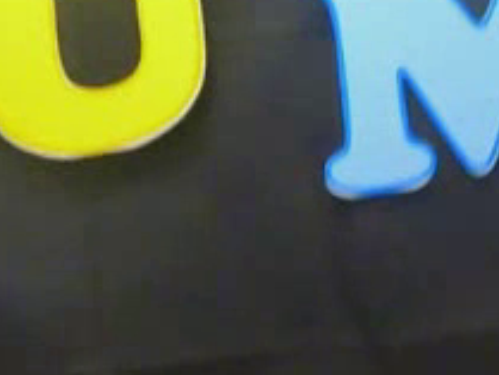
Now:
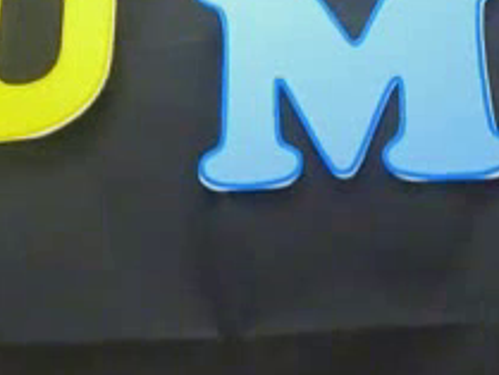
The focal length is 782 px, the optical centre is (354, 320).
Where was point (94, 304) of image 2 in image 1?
[224, 324]
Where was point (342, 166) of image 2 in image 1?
[478, 161]
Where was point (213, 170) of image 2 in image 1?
[340, 175]
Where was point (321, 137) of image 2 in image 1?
[453, 131]
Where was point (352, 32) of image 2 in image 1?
[475, 12]
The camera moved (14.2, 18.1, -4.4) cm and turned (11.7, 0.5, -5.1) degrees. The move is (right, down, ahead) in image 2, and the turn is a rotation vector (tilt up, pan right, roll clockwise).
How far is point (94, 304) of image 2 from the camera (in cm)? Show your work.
Same point in image 1: (224, 324)
Lens distortion: too large to triangulate
Estimated depth ≈ 85.7 cm
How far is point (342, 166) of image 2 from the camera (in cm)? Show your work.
Same point in image 1: (478, 161)
Lens distortion: too large to triangulate
Estimated depth ≈ 83.9 cm
